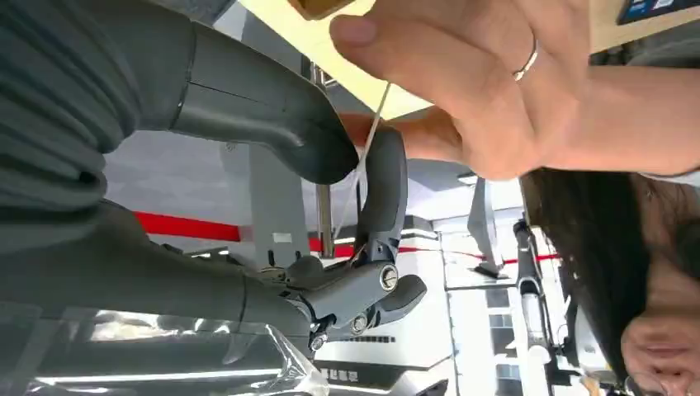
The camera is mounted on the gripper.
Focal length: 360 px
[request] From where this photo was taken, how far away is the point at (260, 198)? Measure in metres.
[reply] 1.07
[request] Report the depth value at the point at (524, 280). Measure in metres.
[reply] 1.66
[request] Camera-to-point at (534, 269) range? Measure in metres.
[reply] 1.67
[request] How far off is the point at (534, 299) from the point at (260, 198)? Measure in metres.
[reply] 1.34
